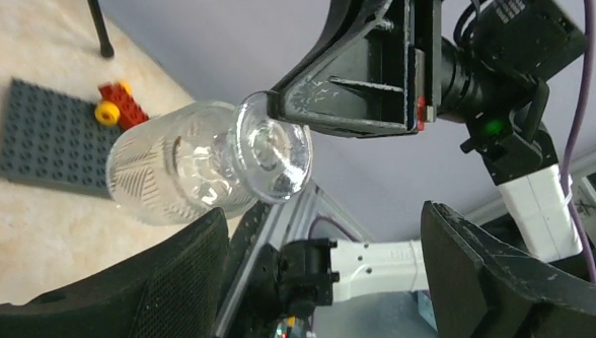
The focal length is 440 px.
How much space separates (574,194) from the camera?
88.1 cm

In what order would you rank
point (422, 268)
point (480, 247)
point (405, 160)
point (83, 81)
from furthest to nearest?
point (405, 160)
point (83, 81)
point (422, 268)
point (480, 247)

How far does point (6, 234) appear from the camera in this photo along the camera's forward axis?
1.513 ft

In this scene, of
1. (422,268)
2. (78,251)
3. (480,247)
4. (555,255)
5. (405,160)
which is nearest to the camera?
(480,247)

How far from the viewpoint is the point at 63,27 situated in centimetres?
63.9

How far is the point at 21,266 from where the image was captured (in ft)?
1.50

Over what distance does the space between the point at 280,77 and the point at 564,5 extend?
0.45m

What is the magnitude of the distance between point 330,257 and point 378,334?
1.101ft

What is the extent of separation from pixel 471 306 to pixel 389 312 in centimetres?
82.1

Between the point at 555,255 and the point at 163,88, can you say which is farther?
the point at 163,88

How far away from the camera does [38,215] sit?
1.613 feet

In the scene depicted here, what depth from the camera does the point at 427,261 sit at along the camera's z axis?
0.445ft

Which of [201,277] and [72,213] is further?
[72,213]

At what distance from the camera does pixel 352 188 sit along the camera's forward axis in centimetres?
87.5

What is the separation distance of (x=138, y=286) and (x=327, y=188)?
81.5cm

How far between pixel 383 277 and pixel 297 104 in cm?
38.6

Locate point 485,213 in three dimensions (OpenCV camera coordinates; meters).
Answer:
(0.348, 0.083, 0.792)

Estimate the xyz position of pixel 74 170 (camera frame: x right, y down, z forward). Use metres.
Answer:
(-0.259, 0.001, 0.527)

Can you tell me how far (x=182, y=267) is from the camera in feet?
0.33

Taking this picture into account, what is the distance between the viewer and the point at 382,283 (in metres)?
0.55

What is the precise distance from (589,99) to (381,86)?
0.58 metres

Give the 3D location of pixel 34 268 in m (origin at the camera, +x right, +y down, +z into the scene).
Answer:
(-0.266, 0.101, 0.465)

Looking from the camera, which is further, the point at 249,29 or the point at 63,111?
the point at 249,29
